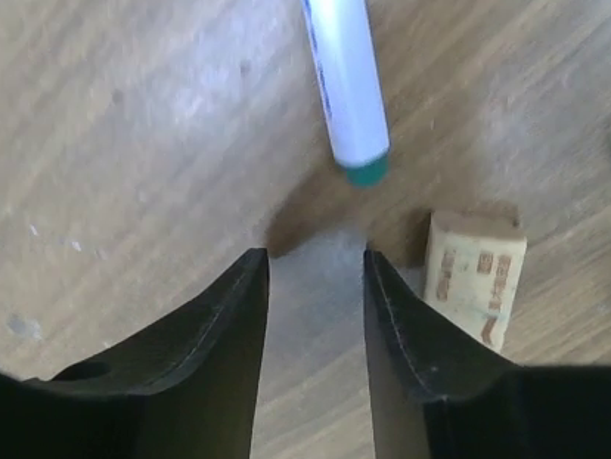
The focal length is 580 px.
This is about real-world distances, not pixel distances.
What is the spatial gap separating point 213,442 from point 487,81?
0.09m

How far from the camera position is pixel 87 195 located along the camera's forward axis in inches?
6.30

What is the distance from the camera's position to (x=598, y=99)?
123 mm

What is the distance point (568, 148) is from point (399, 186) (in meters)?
0.04

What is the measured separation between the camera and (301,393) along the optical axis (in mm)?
181

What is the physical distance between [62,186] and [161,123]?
0.04 metres

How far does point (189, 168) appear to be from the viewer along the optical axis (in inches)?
5.90

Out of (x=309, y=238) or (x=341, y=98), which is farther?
(x=309, y=238)

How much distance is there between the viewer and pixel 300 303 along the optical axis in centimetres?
16.4

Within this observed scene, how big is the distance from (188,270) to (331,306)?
0.04 meters

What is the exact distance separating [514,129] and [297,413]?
0.11 metres

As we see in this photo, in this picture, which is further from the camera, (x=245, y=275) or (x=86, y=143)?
(x=86, y=143)

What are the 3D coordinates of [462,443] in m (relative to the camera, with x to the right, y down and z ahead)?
(0.013, 0.018, 0.049)

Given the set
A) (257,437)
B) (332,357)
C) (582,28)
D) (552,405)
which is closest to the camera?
(552,405)

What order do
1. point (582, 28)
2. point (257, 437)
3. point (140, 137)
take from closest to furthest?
point (582, 28)
point (140, 137)
point (257, 437)

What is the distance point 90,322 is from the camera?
7.19 inches

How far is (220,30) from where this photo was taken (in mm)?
131

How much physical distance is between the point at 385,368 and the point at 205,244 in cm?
8.4

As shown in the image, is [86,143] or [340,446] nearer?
[86,143]

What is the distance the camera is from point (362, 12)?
11.7 cm

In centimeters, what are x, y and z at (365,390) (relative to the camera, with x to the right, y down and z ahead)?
(1.8, 4.8, 17.6)

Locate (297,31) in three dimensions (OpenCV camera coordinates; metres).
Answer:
(-0.002, -0.045, 0.128)

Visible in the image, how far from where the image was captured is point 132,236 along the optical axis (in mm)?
164
